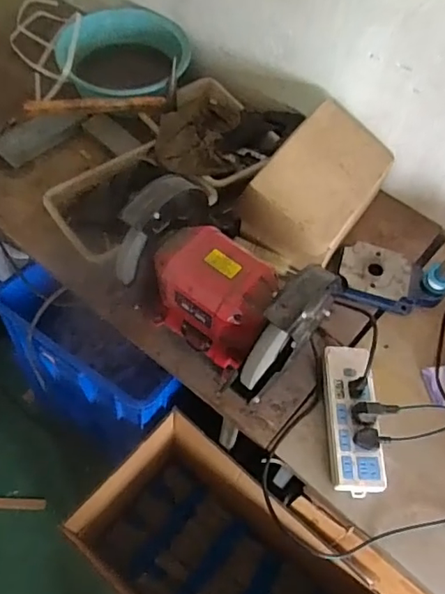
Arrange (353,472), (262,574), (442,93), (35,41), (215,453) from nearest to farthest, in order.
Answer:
1. (353,472)
2. (442,93)
3. (215,453)
4. (262,574)
5. (35,41)

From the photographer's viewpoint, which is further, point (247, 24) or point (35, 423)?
point (35, 423)

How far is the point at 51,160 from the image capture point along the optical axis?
116.8 centimetres

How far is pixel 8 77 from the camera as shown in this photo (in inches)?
52.23

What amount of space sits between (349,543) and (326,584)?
393 millimetres

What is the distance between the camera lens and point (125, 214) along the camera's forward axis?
772mm

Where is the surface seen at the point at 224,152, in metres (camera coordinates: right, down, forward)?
(0.003, -0.315, 1.150)

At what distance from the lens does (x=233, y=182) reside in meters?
1.06

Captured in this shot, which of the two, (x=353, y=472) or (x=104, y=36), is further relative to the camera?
(x=104, y=36)

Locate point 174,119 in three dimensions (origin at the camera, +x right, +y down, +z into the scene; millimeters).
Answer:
(-103, -379, 1127)

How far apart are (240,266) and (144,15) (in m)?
0.85

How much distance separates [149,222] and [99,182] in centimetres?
35.5

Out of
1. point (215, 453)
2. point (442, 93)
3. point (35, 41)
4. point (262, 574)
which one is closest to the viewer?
point (442, 93)

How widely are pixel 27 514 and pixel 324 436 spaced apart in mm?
1023

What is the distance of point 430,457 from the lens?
2.750ft

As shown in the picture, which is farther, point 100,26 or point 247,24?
point 100,26

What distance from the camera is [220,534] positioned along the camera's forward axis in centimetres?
136.1

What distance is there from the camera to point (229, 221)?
107.1 centimetres

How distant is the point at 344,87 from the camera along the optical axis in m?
1.09

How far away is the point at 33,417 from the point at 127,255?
3.279 feet

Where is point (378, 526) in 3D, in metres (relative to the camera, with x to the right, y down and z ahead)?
(0.240, 0.353, 0.800)

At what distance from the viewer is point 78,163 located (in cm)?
117.1

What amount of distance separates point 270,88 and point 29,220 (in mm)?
619
